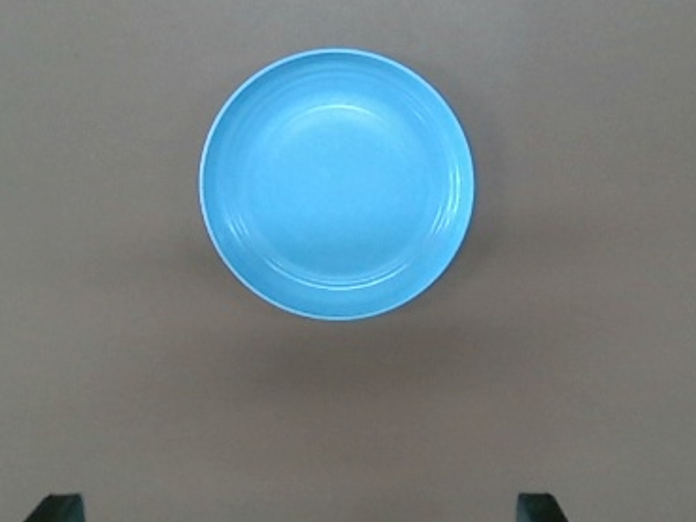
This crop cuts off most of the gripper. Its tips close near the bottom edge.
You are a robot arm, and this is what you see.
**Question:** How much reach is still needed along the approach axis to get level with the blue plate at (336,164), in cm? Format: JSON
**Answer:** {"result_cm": 38.6}

